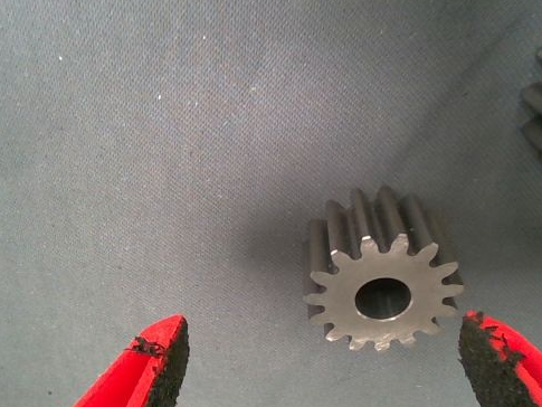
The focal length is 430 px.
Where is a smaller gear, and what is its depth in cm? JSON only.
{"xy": [381, 277], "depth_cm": 10.7}
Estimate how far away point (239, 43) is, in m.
0.102
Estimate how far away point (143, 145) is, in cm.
11.6
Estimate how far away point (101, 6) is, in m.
0.098
